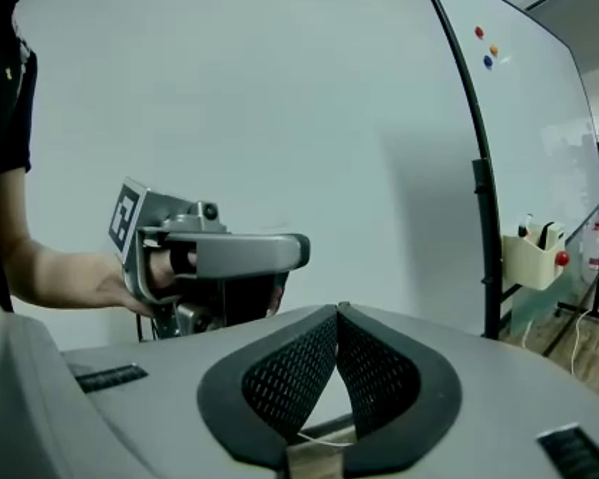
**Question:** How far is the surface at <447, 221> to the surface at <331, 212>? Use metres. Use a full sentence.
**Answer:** The distance of the surface at <447, 221> from the surface at <331, 212> is about 0.561 metres.

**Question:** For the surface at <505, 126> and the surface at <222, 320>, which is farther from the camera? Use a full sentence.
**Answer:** Between the surface at <222, 320> and the surface at <505, 126>, the one that lies farther from the camera is the surface at <505, 126>.

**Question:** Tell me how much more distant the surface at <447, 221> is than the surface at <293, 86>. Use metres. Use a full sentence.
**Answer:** The depth offset of the surface at <447, 221> relative to the surface at <293, 86> is 0.178 metres.

